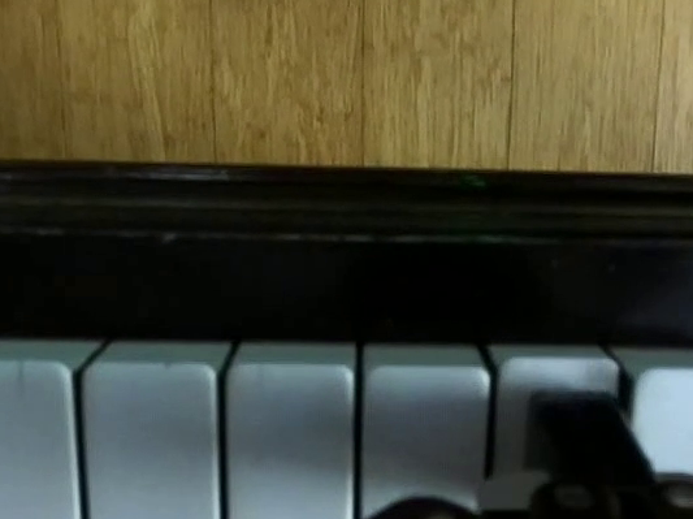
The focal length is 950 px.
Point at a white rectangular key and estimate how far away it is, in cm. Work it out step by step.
Pixel: (147, 379)
Edges: (87, 508), (219, 511)
Apparent size = √((219 − 87)² + (511 − 508)²) = 132 px
Physical size ≈ 2.3 cm
Distance = focal length × physical size / apparent size = 950 × 2.3 / 132 = 16.6 cm
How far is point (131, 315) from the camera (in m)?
0.177
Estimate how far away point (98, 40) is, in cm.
84.1
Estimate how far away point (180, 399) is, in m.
0.163
